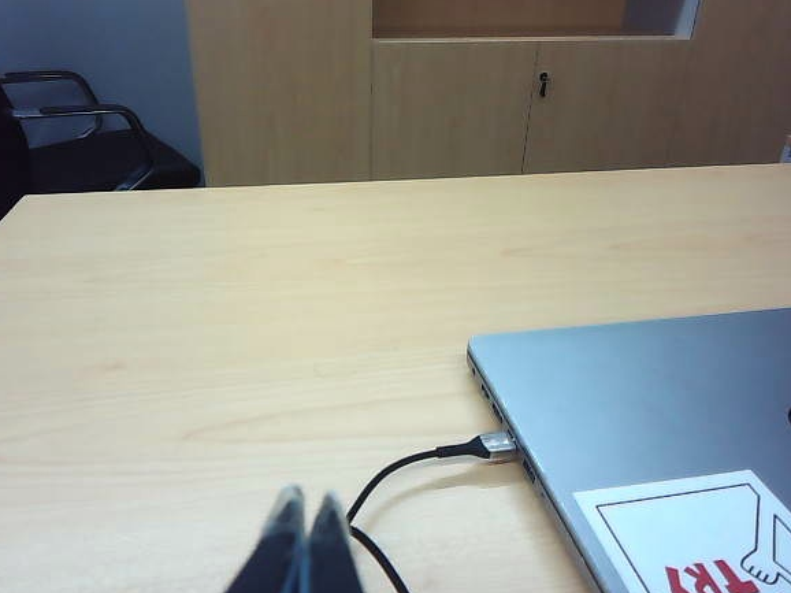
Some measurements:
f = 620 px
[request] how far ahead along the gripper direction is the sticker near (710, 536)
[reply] 11.3 centimeters
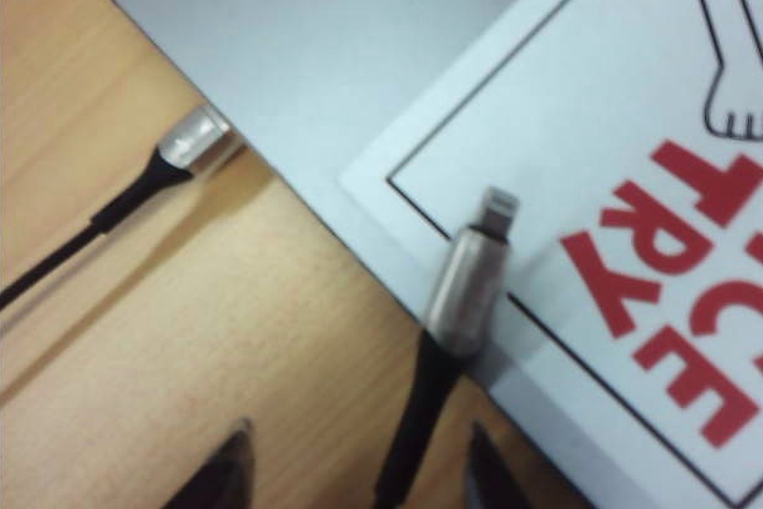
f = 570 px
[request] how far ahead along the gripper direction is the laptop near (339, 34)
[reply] 7.0 centimeters
